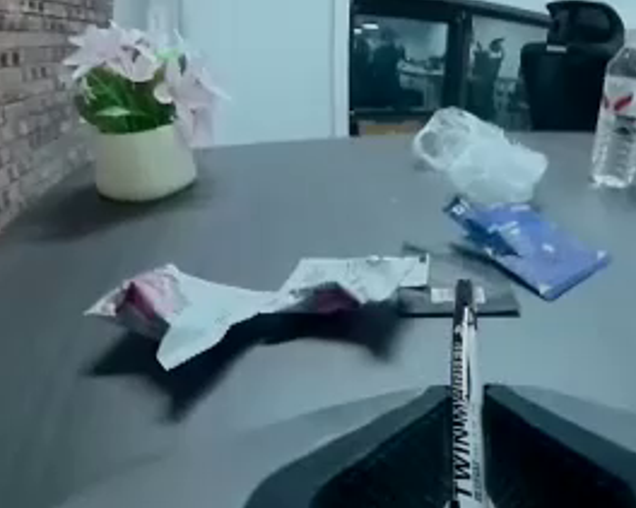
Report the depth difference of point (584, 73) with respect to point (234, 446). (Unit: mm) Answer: 645
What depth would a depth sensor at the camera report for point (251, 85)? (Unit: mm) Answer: 2103
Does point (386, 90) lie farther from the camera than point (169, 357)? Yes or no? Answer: Yes.
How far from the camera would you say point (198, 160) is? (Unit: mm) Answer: 579
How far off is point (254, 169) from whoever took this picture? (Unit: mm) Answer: 515
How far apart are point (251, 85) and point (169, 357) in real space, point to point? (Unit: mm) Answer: 2198
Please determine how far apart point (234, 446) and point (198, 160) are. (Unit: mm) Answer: 496
